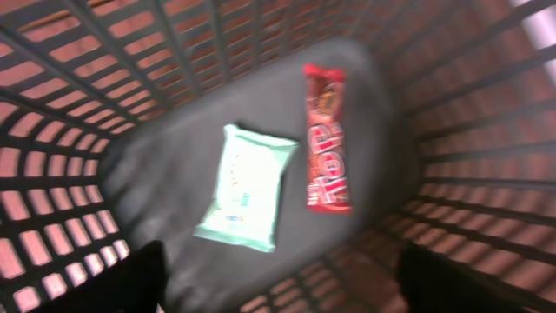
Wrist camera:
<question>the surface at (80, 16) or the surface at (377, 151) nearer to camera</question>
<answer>The surface at (80, 16).</answer>
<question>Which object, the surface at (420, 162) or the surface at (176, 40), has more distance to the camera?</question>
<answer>The surface at (420, 162).</answer>
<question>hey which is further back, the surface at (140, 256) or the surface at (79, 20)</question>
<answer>The surface at (79, 20).</answer>
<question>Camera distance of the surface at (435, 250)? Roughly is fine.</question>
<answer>10 in.</answer>
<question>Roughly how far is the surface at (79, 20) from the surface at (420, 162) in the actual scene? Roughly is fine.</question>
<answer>14 in.</answer>
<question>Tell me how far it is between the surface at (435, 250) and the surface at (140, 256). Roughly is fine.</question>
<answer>10 in.</answer>
